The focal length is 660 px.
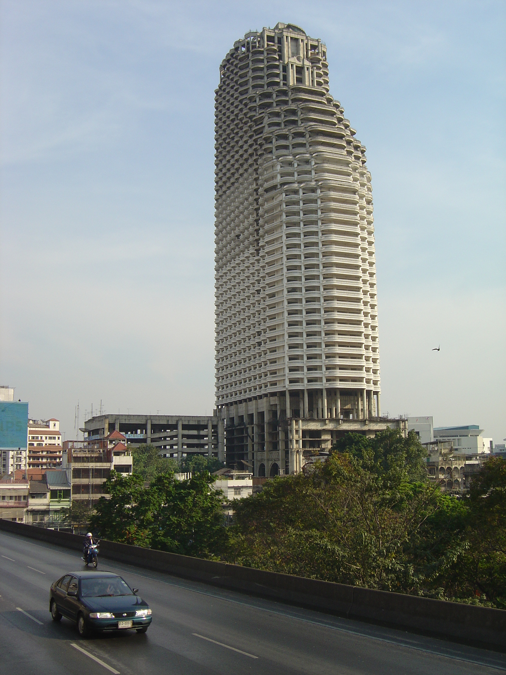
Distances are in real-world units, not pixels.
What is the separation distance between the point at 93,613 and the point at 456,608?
9.48 meters

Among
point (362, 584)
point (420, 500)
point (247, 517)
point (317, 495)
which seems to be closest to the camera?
point (362, 584)

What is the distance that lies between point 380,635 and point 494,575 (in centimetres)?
1555

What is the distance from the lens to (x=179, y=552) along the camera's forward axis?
51250mm

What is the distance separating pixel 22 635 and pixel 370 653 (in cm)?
913

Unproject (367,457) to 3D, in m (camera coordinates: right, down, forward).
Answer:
(7.74, 8.09, 44.56)

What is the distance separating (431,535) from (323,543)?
13729mm

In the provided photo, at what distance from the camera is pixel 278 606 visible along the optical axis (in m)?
22.5

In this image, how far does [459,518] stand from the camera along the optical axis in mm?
39031

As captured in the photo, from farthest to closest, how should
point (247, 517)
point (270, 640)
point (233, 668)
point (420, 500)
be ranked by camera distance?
point (247, 517)
point (420, 500)
point (270, 640)
point (233, 668)

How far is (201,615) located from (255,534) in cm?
3061

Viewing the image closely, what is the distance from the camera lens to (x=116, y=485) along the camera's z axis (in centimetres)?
5306

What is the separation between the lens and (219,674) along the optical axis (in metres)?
14.2

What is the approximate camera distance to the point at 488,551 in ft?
107

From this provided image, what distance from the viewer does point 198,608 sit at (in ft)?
72.9

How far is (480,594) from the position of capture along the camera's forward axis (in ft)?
108

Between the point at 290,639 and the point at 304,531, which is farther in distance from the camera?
the point at 304,531

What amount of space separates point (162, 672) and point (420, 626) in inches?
300

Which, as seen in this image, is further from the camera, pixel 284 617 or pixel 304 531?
pixel 304 531

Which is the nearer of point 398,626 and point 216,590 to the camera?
point 398,626

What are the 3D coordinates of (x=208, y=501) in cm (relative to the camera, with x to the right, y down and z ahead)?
(-366, 1358, 5494)

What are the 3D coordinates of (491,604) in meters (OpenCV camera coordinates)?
(10.19, 11.41, 28.34)

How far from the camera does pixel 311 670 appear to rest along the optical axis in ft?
47.7
